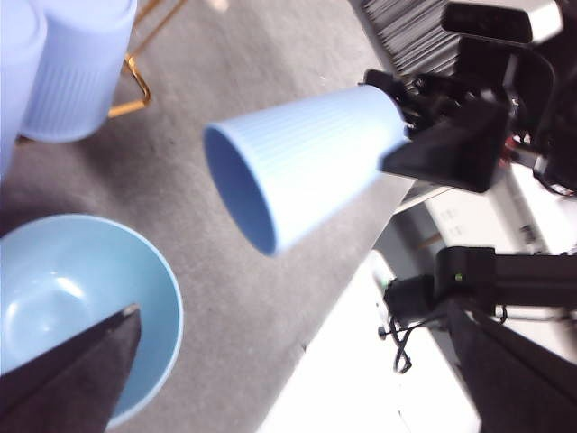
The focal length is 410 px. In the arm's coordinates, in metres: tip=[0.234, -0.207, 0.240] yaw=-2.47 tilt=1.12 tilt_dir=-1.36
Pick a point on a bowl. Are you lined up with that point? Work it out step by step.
Bowl: at (63, 308)
Going straight down, the gripper lands at: (61, 407)
Gap right in the image ~ -0.020 m
Gap up in the image ~ 0.055 m
Image right, in the arm's axes = (cos(yaw), sin(yaw)) = (cos(-2.47), sin(-2.47)) = (-0.783, -0.622)
Image up, in the arm's axes = (-sin(yaw), cos(yaw)) = (0.622, -0.783)
Move = gap right * image right + gap up * image up = -0.020 * (-0.783, -0.622) + 0.055 * (0.622, -0.783) = (0.050, -0.031) m
Goal = tip + move = (0.234, -0.207) + (0.050, -0.031) = (0.284, -0.238) m
Length of the move = sqrt(0.050**2 + (-0.031)**2) = 0.059 m
Lined up (within 0.02 m)? 0.059 >= 0.02, so no
